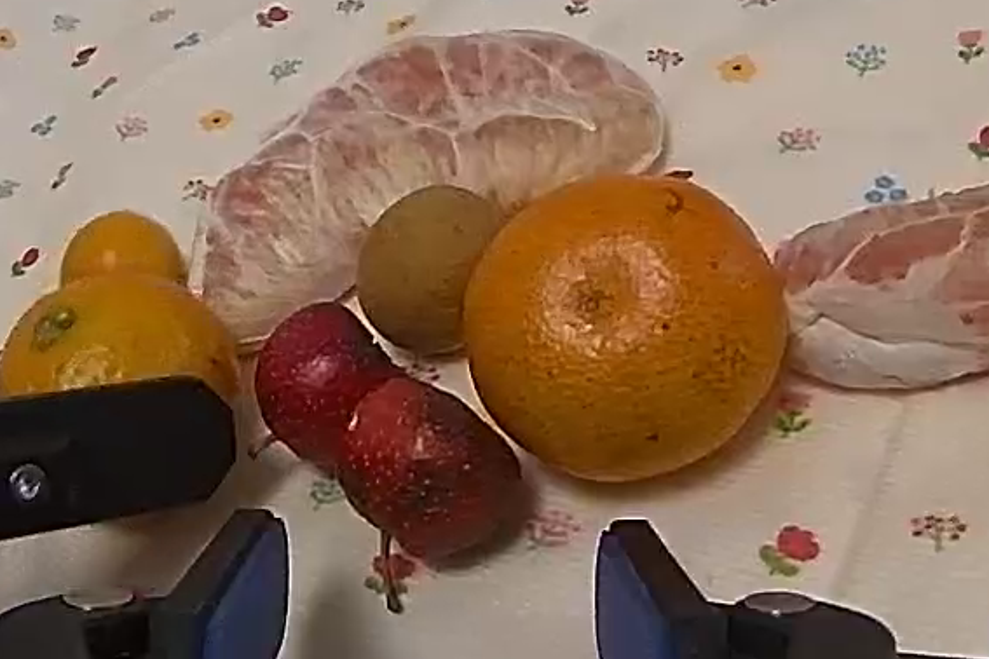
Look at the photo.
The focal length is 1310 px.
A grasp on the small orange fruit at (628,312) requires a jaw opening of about 4.3 centimeters.
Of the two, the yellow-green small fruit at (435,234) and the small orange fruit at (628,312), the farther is the yellow-green small fruit.
